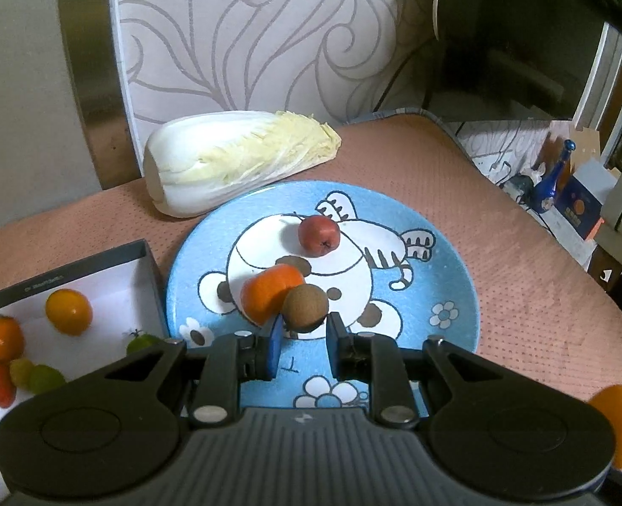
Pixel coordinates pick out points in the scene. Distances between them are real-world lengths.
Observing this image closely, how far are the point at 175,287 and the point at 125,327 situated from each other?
0.171 ft

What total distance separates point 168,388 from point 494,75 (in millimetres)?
668

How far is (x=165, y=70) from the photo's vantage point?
316 millimetres

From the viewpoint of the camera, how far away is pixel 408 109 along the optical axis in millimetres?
469

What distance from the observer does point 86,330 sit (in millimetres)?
176

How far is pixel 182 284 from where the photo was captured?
18.6 cm

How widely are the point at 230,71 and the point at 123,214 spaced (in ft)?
0.779

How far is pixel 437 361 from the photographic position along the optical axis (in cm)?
8.1

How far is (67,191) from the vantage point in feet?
0.993

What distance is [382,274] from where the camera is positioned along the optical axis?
0.767ft

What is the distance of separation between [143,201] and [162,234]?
55 mm

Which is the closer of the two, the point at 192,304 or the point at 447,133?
the point at 192,304

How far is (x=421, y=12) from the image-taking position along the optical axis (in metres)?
0.400

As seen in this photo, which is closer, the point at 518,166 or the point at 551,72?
the point at 551,72

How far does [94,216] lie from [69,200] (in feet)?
0.367

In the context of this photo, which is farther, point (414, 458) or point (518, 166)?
point (518, 166)

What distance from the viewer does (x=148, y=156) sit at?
22.0 cm

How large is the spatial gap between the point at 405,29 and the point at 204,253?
0.483 metres

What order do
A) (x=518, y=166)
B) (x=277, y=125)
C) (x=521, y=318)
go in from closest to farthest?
(x=521, y=318), (x=277, y=125), (x=518, y=166)

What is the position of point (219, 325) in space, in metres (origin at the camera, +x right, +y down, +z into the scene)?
(-0.057, 0.046, 0.190)

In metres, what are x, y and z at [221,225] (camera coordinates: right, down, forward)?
(-0.065, -0.020, 0.225)

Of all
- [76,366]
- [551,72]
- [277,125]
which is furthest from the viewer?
[551,72]

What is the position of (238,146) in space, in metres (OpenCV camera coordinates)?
(-0.057, -0.084, 0.236)
